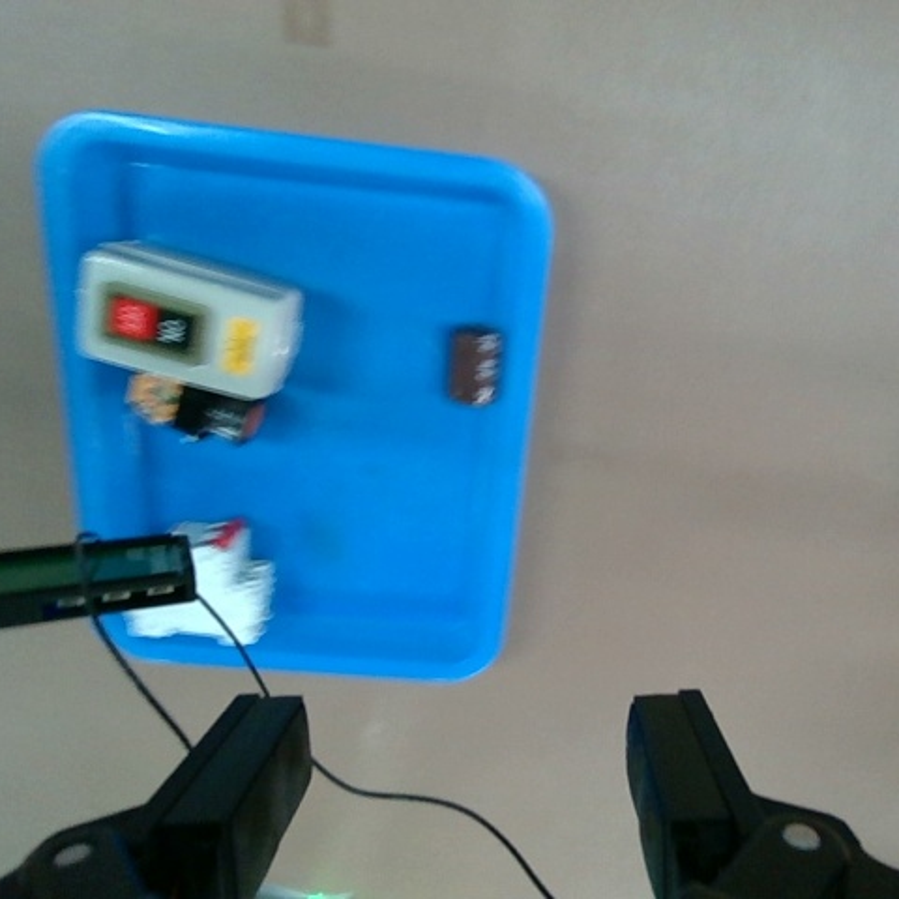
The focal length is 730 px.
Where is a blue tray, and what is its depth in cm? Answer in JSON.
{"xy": [379, 487], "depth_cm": 46.7}
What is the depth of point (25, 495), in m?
0.462
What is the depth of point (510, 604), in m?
0.507
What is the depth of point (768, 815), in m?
0.112
